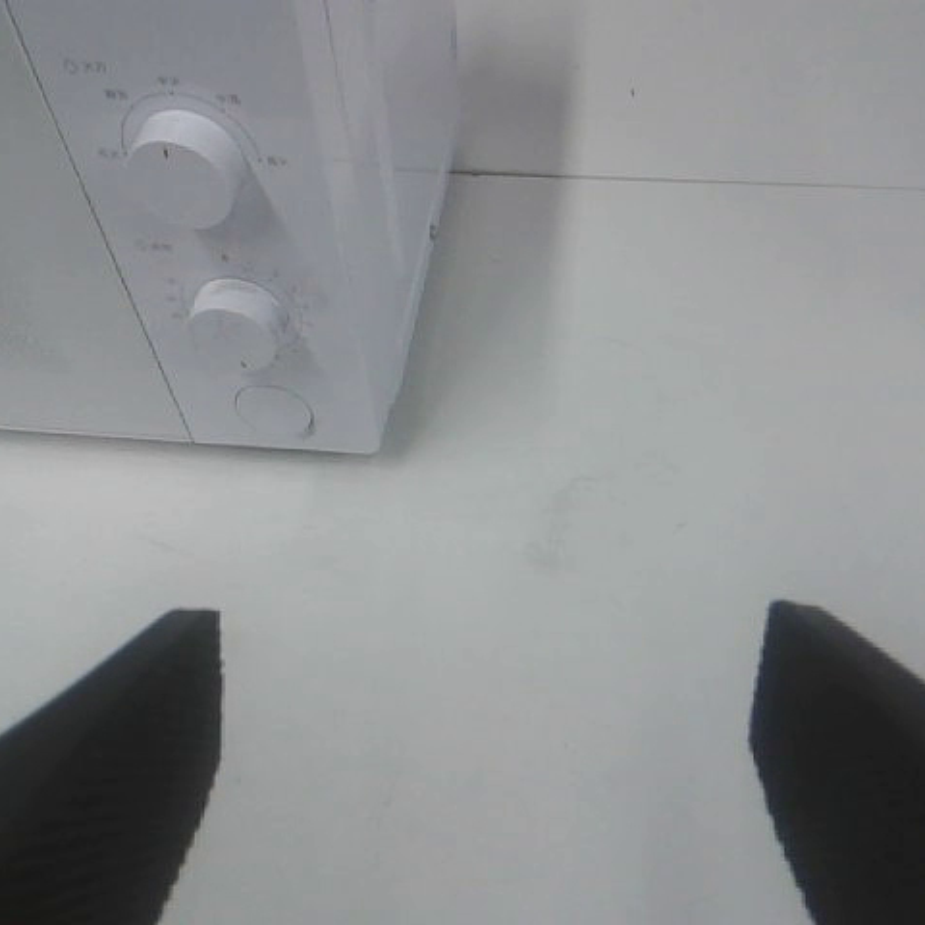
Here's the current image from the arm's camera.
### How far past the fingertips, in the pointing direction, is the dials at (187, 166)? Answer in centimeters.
22.4 centimeters

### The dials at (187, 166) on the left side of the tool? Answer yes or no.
Yes

